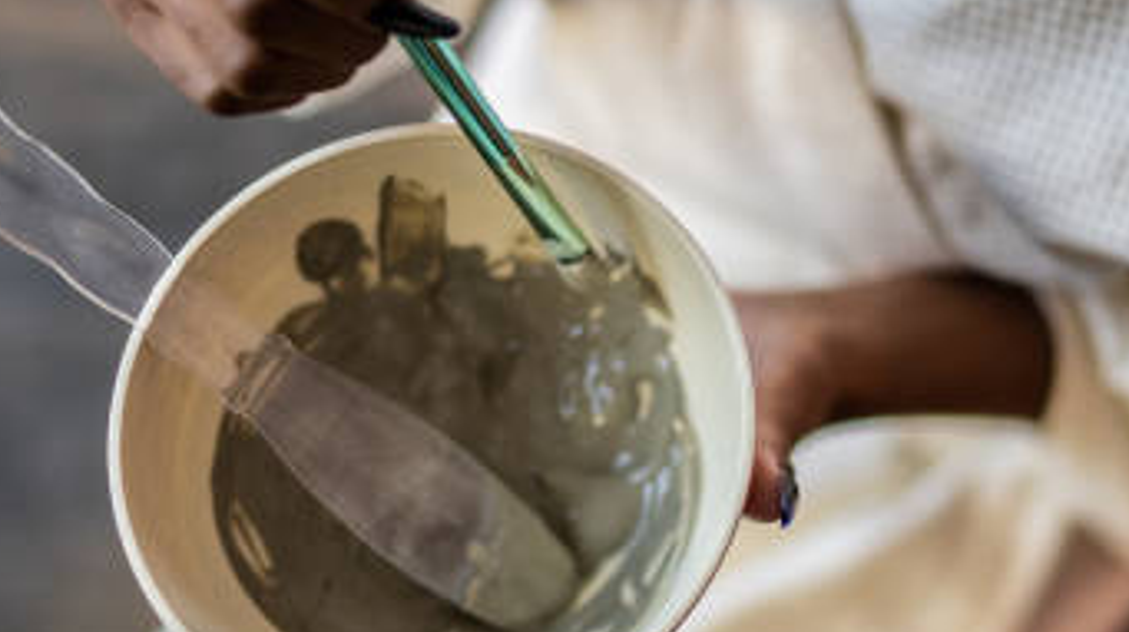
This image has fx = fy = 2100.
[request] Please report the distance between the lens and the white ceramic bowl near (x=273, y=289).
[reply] 42.8 centimetres
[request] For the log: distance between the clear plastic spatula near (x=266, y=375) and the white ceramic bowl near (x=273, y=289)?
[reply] 1.8 centimetres
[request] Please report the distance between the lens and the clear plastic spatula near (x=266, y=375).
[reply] 42.7 centimetres
